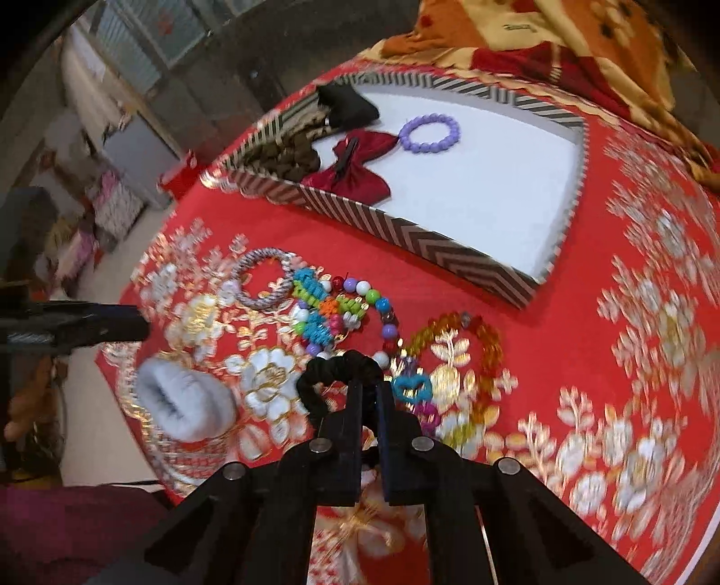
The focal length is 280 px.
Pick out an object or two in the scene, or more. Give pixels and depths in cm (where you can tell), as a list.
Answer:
- red floral worktop (585,338): 13.4 cm
- purple bead bracelet (429,134)
- striped tray (405,229): 15.7 cm
- black scrunchie (335,375): 14.0 cm

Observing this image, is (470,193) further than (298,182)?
No

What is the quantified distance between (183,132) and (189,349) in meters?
2.388

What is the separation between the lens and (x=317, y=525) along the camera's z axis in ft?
0.442

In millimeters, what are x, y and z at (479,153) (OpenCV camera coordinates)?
(106, -151, 204)

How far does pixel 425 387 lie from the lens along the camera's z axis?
150 millimetres

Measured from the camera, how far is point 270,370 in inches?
7.17

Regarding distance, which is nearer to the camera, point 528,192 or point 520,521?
point 520,521

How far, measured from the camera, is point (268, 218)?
241 millimetres

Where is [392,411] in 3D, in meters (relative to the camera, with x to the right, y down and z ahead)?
(0.011, 0.034, 0.099)

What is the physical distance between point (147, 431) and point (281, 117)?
38.7 centimetres

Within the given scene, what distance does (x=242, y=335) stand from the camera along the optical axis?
19.9 cm

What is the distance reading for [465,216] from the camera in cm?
18.3

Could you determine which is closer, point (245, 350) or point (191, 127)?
point (245, 350)

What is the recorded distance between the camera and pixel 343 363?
0.138 meters

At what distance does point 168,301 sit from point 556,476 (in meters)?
0.365

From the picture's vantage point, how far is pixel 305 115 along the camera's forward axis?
0.832 feet

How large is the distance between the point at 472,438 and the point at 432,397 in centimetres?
3.3
